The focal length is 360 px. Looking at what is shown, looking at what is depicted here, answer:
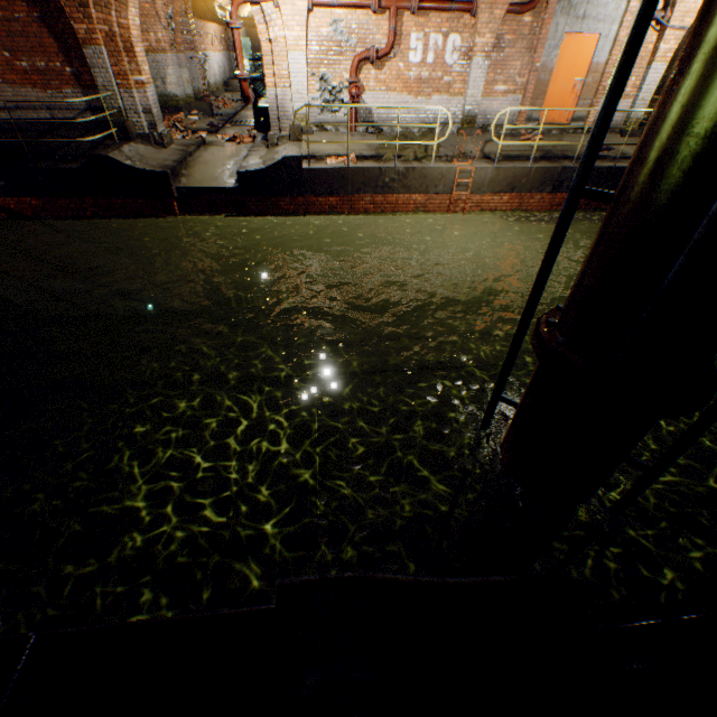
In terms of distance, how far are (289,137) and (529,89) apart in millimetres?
7133

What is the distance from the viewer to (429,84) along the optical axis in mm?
10258

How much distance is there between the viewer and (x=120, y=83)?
945 centimetres

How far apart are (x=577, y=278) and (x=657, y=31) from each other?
13.0 m

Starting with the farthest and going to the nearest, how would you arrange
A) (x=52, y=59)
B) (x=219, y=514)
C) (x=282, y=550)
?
(x=52, y=59)
(x=219, y=514)
(x=282, y=550)

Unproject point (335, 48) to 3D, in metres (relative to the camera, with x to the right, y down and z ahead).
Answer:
(-0.61, -8.24, 9.54)

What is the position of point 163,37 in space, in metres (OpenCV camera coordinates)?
(-6.94, -11.39, 12.72)

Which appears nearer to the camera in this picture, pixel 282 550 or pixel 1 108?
pixel 282 550

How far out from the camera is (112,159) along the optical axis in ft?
28.3

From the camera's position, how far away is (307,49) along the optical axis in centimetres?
949

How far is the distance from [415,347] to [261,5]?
386 inches

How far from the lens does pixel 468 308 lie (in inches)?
492

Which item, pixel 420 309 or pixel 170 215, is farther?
pixel 420 309

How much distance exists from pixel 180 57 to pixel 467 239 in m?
13.5

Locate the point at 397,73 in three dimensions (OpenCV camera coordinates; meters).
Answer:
(1.08, -7.97, 10.02)

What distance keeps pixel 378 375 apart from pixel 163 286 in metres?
7.12

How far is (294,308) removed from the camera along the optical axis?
11.9m

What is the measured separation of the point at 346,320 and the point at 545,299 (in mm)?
7107

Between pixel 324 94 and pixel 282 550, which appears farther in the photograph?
pixel 324 94

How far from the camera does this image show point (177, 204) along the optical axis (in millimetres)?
9688

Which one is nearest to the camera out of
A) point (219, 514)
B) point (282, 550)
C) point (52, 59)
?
point (282, 550)

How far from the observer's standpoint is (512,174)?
9867mm

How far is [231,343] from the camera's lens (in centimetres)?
1131
